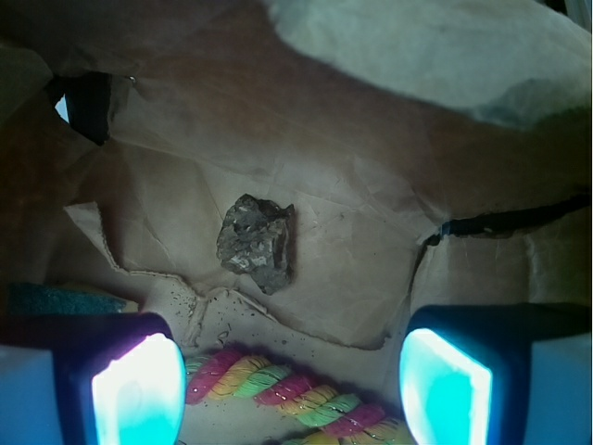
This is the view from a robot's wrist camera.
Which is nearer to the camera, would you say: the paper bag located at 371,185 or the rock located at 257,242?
rock
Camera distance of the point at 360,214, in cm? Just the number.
14.0
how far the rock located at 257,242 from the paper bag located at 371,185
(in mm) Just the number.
56
